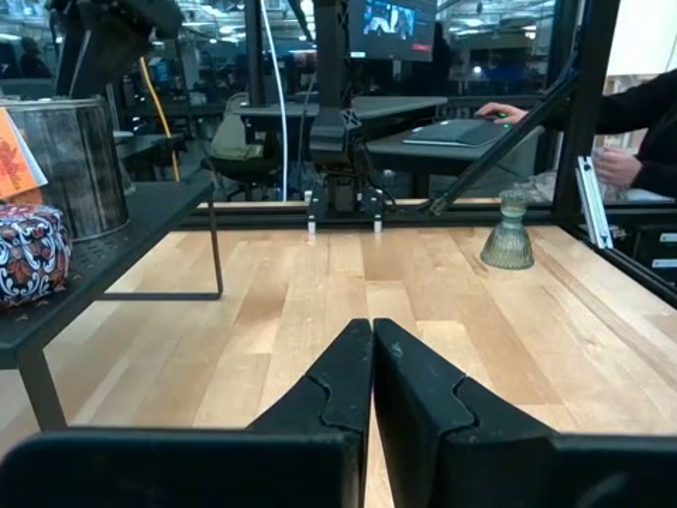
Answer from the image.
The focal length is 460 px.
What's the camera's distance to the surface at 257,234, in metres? 0.744 metres from the camera.
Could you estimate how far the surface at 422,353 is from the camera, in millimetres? 84 millimetres or so.
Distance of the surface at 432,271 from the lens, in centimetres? 60.0 centimetres or so.
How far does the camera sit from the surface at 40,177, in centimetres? That's 27.3 centimetres.
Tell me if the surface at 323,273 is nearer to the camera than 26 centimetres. No.
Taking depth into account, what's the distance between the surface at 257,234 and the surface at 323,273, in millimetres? It comes to 188 millimetres.
